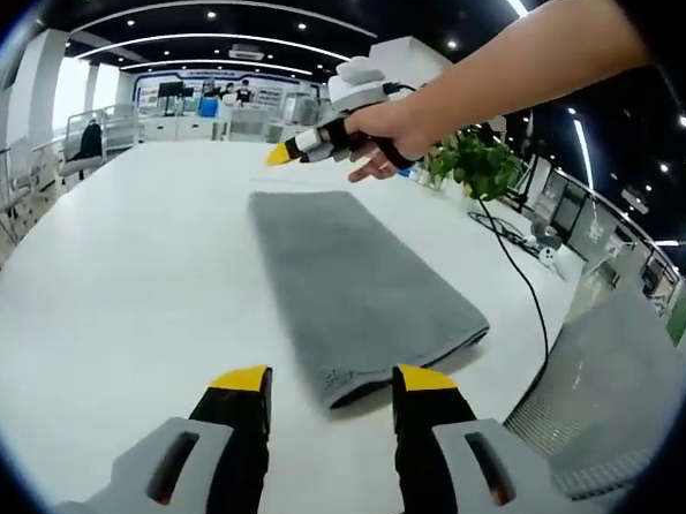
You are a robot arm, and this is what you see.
Question: So how far away from us is the grey towel at pixel (356, 286) in this picture? (in inches)
Answer: 10.3 in

Question: Find out if the point at (405, 422) is farther than 4 in from the camera
Answer: no

Question: I wonder if the potted green plant at pixel (477, 156) is further away from the camera than the point at (451, 227).
Answer: yes

Question: How far into the scene is the point at (371, 188), counting from the camera? (in inches)
Answer: 26.5 in

Question: What's the distance to the point at (409, 371) from the camera position? (in inches)
Answer: 3.9 in

